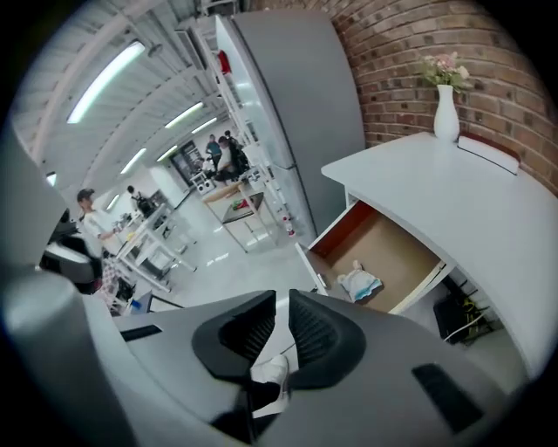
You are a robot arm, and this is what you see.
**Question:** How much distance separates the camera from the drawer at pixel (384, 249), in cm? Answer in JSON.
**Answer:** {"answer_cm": 36.3}

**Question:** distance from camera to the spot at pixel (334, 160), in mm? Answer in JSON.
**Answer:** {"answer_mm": 733}

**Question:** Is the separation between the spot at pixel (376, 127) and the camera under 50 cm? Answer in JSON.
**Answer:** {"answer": false}

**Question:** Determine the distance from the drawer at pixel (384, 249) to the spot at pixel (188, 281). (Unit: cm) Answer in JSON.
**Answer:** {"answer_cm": 200.8}

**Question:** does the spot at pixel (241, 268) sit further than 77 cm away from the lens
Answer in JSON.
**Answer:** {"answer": true}

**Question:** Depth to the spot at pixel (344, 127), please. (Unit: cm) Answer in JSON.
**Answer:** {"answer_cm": 63.5}

